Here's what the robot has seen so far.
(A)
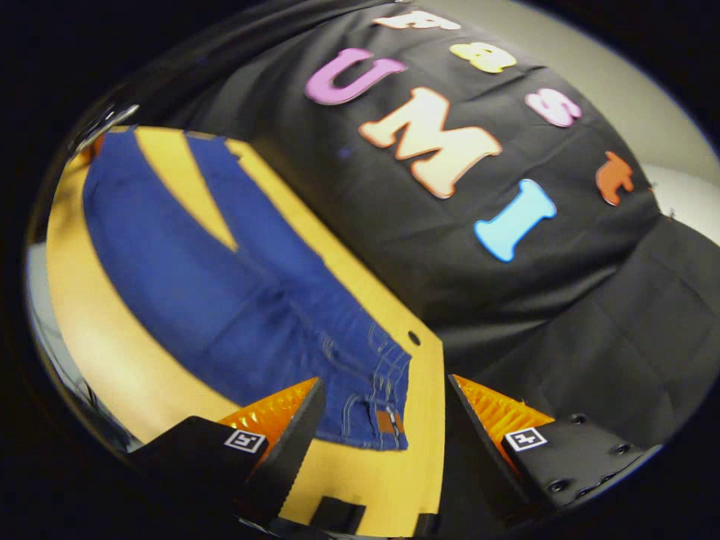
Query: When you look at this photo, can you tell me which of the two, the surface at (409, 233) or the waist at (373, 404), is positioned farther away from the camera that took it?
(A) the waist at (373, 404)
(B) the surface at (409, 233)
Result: B
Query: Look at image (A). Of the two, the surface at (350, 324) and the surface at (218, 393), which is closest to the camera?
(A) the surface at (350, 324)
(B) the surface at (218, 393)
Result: B
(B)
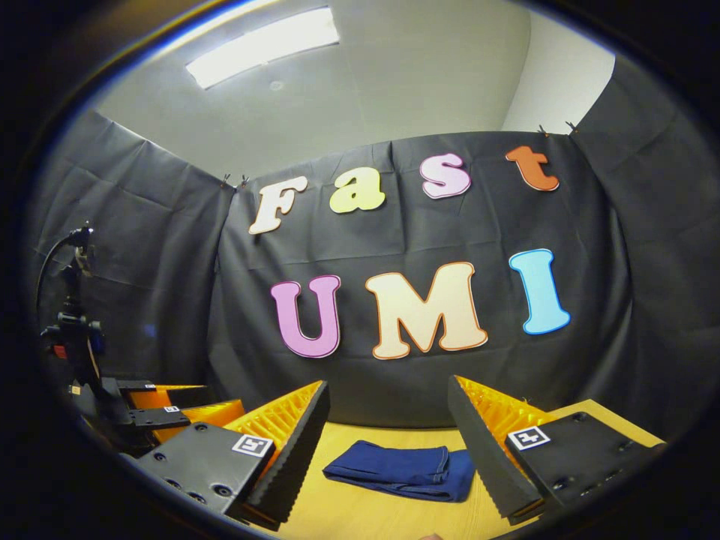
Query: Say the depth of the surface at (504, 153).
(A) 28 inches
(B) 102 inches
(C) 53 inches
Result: A
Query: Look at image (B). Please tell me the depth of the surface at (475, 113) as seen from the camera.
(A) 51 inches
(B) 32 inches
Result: A
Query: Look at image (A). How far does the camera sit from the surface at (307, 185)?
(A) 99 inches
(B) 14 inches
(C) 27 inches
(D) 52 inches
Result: C
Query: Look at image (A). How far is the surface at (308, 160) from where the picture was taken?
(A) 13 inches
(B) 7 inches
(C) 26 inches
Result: C
